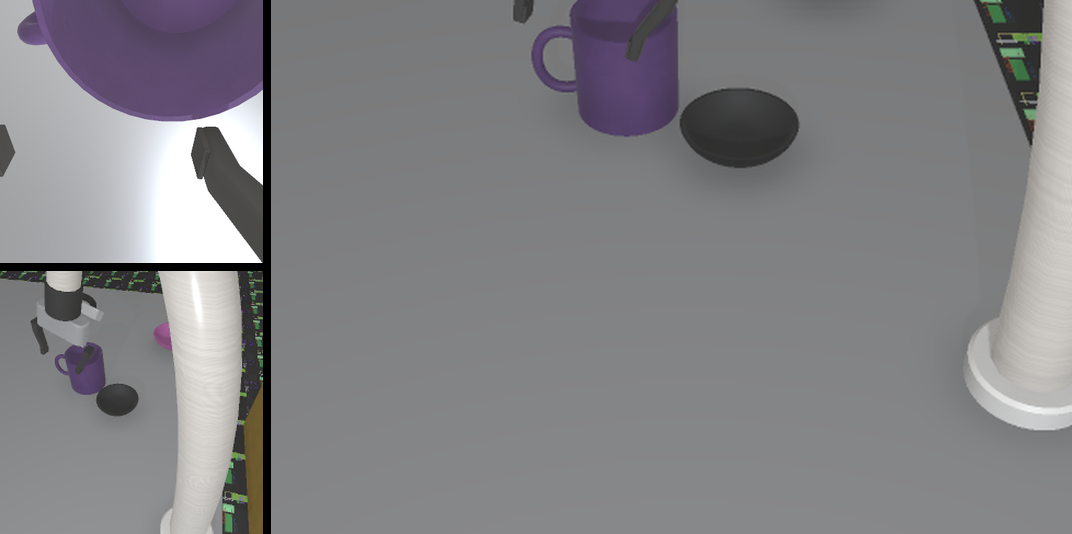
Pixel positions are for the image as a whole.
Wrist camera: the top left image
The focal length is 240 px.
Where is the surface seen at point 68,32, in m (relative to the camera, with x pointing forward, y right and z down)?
(0.103, -0.028, -0.043)

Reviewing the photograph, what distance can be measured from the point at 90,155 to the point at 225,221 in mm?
203

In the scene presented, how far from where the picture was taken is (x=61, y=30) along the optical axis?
9.8 cm

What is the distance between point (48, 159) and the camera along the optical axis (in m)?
0.332

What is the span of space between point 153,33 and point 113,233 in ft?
1.263

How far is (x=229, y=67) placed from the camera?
111mm

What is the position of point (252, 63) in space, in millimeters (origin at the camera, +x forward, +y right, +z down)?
(98, 49, -28)

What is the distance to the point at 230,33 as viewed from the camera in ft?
0.428

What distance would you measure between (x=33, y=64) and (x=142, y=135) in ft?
0.426

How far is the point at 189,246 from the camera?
422mm

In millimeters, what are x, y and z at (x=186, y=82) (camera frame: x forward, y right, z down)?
(123, 28, -25)

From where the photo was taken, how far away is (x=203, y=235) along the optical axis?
0.384 meters

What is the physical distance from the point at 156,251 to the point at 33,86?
0.376 m

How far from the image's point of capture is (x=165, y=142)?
26.0 centimetres

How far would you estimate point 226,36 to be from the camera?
13.3 cm

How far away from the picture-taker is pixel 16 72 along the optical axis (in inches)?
9.26
